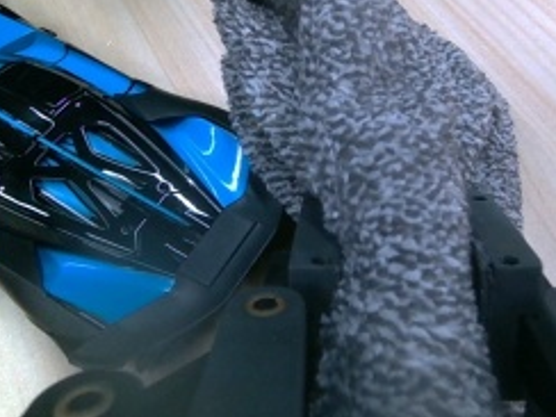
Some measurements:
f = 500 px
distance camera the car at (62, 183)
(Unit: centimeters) 13.4 centimeters
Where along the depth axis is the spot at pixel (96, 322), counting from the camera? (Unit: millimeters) 109 millimeters
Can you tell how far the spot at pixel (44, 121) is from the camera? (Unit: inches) 5.4 inches
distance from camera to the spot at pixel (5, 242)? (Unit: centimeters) 13.1 centimeters
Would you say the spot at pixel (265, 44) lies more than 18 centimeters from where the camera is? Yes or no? no
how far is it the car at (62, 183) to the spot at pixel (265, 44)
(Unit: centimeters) 6.5 centimeters
